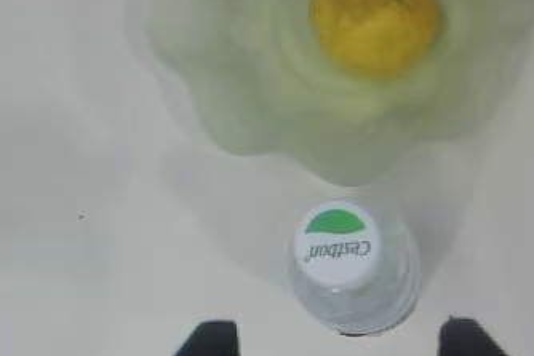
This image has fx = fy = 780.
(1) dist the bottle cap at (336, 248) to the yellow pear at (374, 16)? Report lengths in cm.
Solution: 17.7 cm
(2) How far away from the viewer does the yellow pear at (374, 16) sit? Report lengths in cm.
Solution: 41.6 cm
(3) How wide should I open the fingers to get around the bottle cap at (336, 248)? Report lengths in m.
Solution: 0.031 m
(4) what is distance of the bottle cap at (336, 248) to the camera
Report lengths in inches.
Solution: 11.0 in
